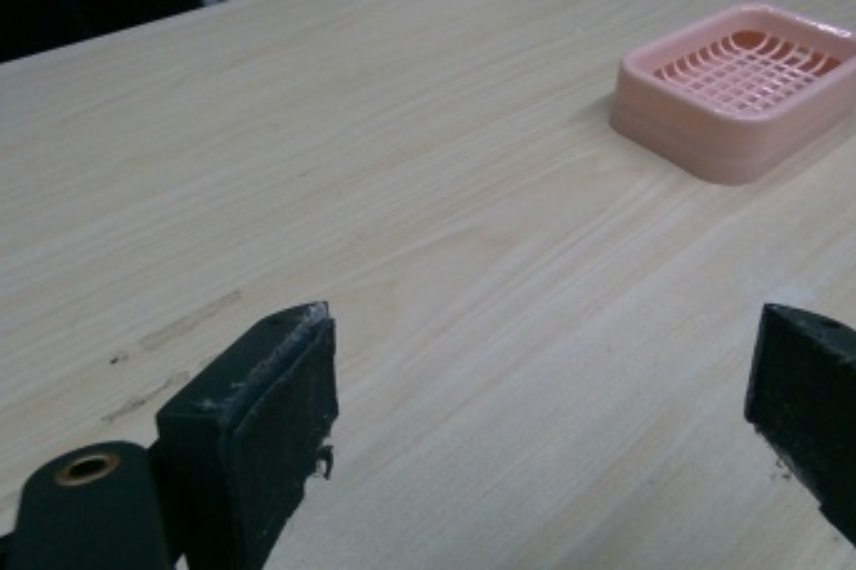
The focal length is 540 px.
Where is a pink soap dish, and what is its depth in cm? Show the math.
Location: (737, 85)
Edge pixels: (628, 56), (831, 123)
Apparent size = √((831 - 628)² + (123 - 56)²) = 214 px
True size ≈ 10.9 cm
Depth = focal length · true size / apparent size = 540 · 10.9 / 214 = 27.5 cm
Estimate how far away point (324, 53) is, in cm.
35.3
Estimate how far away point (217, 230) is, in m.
0.244
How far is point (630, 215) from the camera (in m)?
0.244
